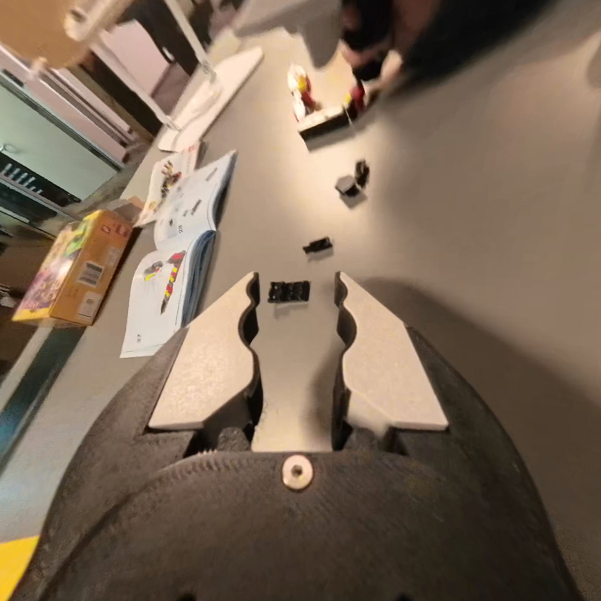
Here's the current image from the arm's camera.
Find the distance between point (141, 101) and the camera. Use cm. 236.2 cm.
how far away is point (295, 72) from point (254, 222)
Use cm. 17.6 cm.
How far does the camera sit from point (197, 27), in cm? 214.9 cm.
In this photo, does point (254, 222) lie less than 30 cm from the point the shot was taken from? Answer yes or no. Yes.
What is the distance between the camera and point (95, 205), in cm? 338.9 cm.
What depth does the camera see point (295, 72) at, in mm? 274 mm.
